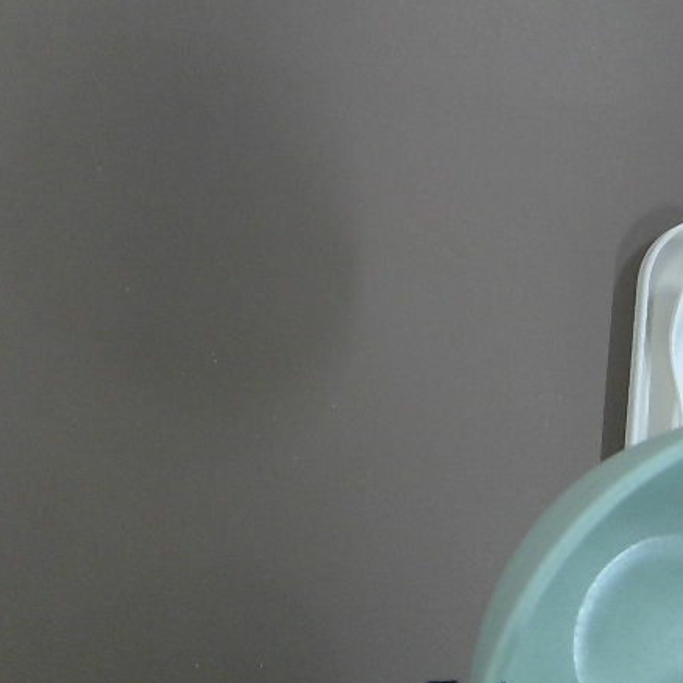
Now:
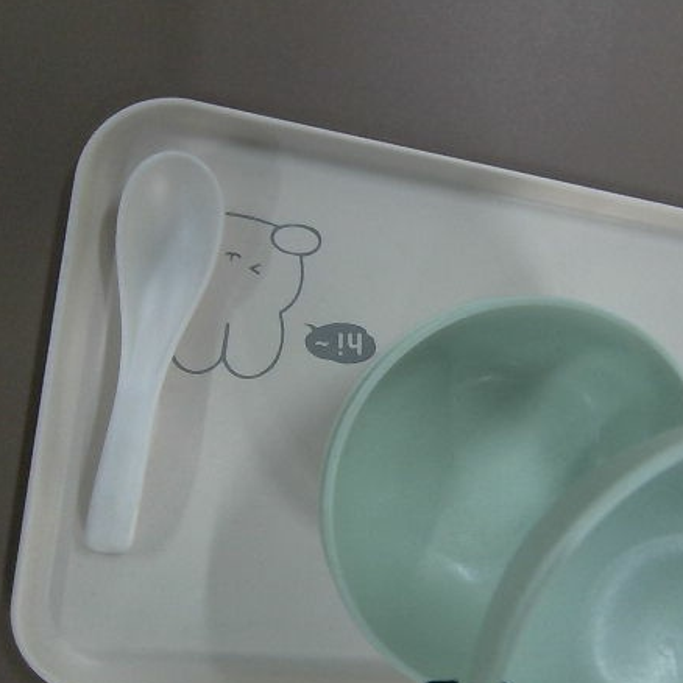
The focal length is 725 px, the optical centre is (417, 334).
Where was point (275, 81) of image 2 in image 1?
out of view
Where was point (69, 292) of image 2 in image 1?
[636, 363]
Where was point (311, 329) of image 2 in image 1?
out of view
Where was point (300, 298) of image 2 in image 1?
out of view
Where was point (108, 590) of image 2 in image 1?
hidden
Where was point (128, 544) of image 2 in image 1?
hidden
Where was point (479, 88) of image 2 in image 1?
out of view
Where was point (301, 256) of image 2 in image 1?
out of view
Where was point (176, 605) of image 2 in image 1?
out of view
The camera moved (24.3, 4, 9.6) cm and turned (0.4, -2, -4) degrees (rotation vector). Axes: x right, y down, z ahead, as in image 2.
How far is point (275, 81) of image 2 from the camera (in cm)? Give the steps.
In image 1: out of view, so can't triangulate
Depth by eye ≈ 28.1 cm
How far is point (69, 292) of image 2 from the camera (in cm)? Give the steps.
In image 1: (636, 363)
Lens distortion: small
Without the rotation = (636, 363) rotated by (-0.4, 2, 4) degrees = (661, 385)
Disparity in x = 661 − 69 = 592 px
Pixels from centre = 661 − 417 = 244 px
Depth = (focal length × move right − pixels from centre × move ahead) ÷ disparity = (725 × 24.3 − 244 × 9.6) ÷ 592 = (17617.5 − 2342.4) ÷ 592 = 15275.1 ÷ 592 = 25.8 cm
